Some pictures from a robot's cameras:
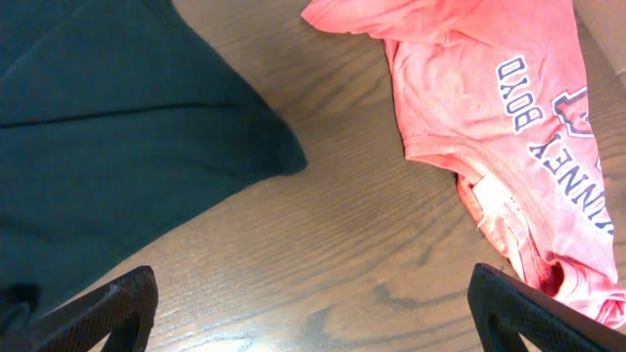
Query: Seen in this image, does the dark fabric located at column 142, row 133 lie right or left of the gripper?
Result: left
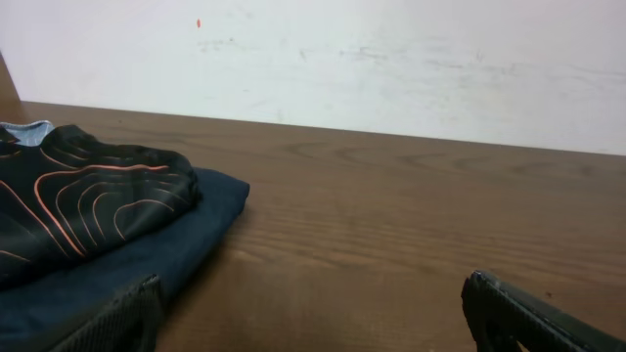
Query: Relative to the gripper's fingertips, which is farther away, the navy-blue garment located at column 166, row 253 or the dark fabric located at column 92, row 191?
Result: the dark fabric
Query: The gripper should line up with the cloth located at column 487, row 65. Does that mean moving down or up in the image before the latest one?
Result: up
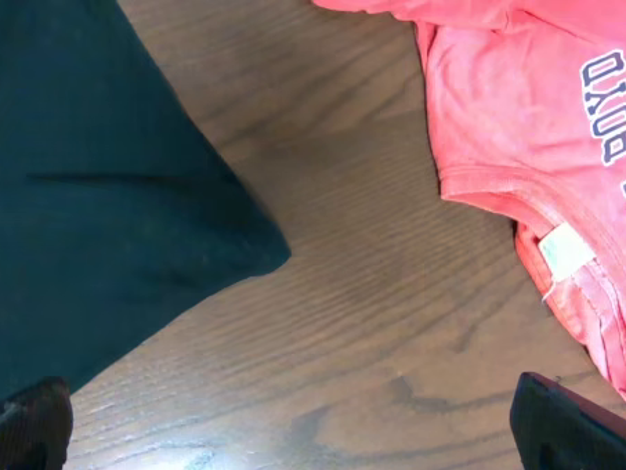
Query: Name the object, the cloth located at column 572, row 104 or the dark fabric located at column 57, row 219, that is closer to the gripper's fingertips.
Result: the dark fabric
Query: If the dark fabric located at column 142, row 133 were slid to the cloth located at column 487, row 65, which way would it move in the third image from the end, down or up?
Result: up
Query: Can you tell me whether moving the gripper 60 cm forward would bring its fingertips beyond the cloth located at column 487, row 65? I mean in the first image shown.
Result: yes
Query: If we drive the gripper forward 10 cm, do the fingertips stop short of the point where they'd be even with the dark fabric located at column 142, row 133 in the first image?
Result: yes
